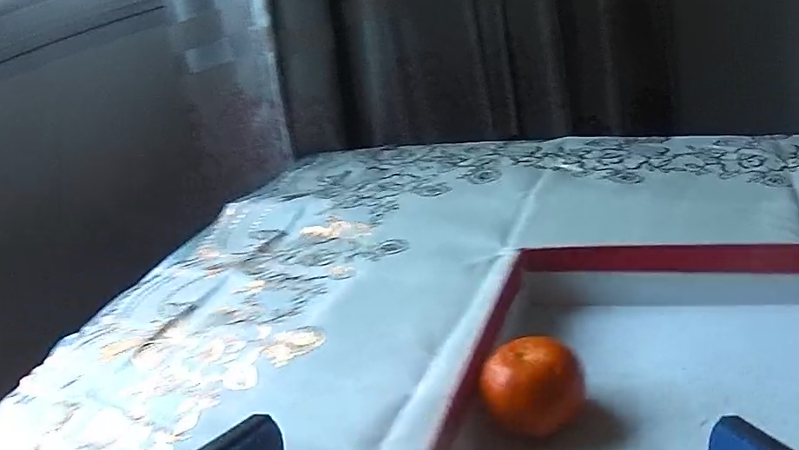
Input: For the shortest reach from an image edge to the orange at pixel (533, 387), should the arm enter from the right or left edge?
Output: right
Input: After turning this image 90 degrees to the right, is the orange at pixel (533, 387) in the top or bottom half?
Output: bottom
